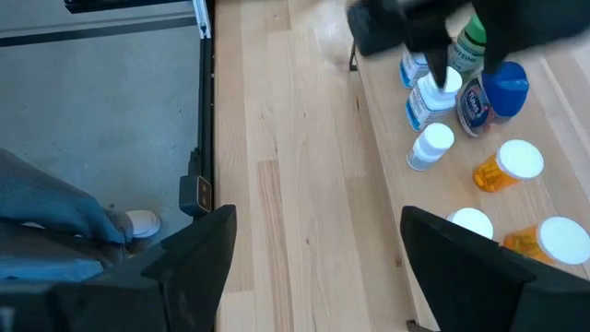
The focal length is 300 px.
Seen from the hand camera, aiming at the white cap located at (564, 239) calls for a shift down.
Compared with the fingertips, the white-capped bottle located at (435, 141) sits off to the side by 14.9 cm to the right.
The horizontal offset in the image from the tool tip to the white cap located at (564, 239) is 25.5 cm to the right.
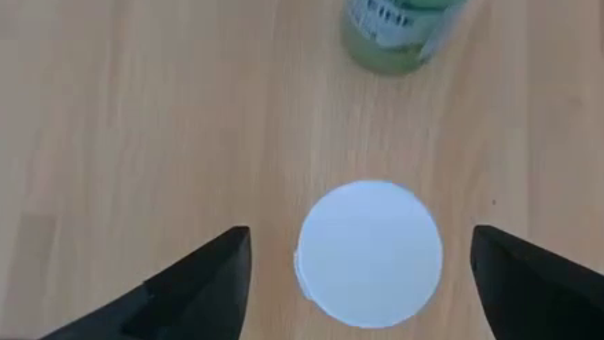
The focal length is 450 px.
Compared with the fingertips, the white cap located at (370, 244) sits off to the side by 0.3 cm to the right.
